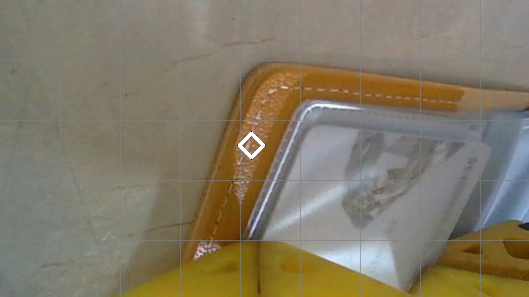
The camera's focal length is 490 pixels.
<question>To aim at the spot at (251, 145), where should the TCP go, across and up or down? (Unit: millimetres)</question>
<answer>left 1, then up 28</answer>
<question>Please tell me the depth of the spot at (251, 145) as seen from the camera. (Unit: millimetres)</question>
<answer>81</answer>
